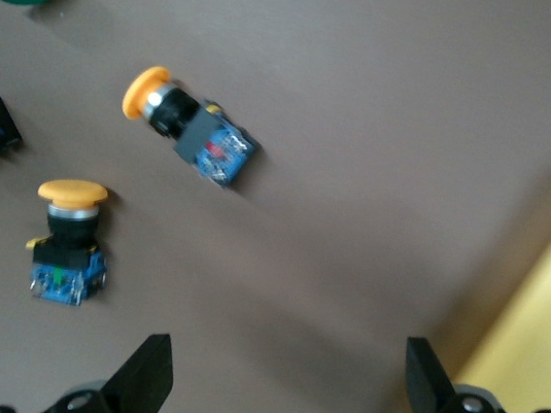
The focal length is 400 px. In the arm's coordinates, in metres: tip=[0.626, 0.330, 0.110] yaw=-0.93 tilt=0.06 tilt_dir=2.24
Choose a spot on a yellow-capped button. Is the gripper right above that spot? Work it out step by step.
Yellow-capped button: pixel (67, 194)
Where the gripper would land: (311, 267)
Error right in the image ≈ -0.150 m
Error up in the image ≈ 0.056 m
Image right, in the arm's axes = (cos(yaw), sin(yaw)) = (cos(-0.93), sin(-0.93)) = (0.598, -0.802)
Image up, in the arm's axes = (-sin(yaw), cos(yaw)) = (0.802, 0.598)
Move = error right × image right + error up × image up = -0.150 × (0.598, -0.802) + 0.056 × (0.802, 0.598) = (-0.045, 0.154) m
Goal = tip + move = (0.626, 0.330) + (-0.045, 0.154) = (0.581, 0.484) m
Distance to move = √((-0.045)² + 0.154²) = 0.160 m
Lined up (within 0.02 m)? 0.160 ≥ 0.02, so no
